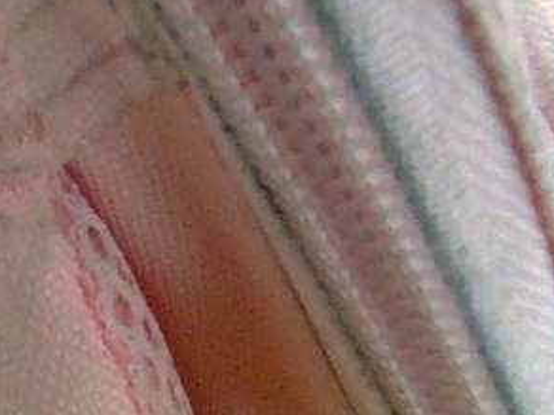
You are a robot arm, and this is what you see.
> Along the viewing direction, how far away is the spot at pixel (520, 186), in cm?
Around 7.2 cm.
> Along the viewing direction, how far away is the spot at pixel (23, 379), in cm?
About 6.3 cm.
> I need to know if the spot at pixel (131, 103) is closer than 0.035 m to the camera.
No.
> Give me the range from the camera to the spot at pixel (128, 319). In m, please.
It's about 0.065 m away.
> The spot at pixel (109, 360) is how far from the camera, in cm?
Roughly 6.2 cm from the viewpoint.
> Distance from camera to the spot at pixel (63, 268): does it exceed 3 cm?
Yes.
